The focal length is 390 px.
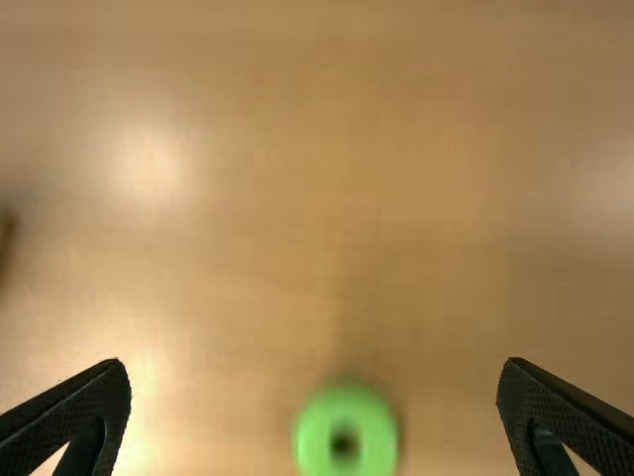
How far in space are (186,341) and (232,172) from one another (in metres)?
0.103

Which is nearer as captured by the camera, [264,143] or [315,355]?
[315,355]

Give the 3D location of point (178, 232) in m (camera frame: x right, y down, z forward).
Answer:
(-0.078, -0.004, 0.228)

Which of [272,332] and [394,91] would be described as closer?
[272,332]

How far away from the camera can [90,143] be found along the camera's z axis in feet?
0.788

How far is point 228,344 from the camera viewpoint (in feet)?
0.707

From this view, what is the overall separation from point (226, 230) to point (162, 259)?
4.1 centimetres

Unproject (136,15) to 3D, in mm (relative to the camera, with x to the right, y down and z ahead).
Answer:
(-118, -152, 258)

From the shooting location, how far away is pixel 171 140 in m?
0.240

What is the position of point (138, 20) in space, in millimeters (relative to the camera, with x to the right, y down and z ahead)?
(-117, -149, 257)

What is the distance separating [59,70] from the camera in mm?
250

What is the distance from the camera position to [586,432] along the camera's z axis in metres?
0.064

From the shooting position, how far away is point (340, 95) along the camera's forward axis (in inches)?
9.64

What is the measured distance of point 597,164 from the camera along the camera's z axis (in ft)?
0.773

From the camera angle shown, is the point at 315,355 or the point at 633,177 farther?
the point at 633,177

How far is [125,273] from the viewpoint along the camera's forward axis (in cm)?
22.4

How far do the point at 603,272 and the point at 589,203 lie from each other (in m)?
0.042

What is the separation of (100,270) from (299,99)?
15.9 centimetres

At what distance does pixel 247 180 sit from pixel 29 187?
0.135 metres

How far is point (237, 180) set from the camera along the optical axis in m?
0.234

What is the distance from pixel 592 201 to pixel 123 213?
0.284m
